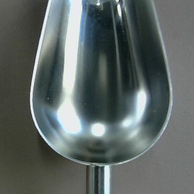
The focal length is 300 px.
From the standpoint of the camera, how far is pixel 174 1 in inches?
9.73

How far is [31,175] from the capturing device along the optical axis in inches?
9.47

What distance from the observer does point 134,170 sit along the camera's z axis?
24.4 cm

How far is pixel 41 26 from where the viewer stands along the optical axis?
0.794ft

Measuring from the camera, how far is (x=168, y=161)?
9.68 inches

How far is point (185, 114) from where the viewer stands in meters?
0.247

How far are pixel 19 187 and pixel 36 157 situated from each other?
0.029 m

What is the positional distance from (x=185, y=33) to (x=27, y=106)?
137mm

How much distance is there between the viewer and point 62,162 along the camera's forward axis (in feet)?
0.793

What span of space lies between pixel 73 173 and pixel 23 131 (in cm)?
5.3

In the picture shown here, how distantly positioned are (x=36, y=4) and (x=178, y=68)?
12.2 cm

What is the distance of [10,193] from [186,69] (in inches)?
6.80

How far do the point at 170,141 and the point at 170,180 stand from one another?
0.103 ft

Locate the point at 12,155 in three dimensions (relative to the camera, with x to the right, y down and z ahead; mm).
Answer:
(-70, 48, 240)

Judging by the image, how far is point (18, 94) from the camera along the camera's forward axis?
0.789 ft

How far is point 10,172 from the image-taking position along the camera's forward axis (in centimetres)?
24.0

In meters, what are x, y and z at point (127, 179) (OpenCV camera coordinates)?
(0.024, 0.066, 0.244)

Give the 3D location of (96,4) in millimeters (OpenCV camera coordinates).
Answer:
(-1, -65, 218)
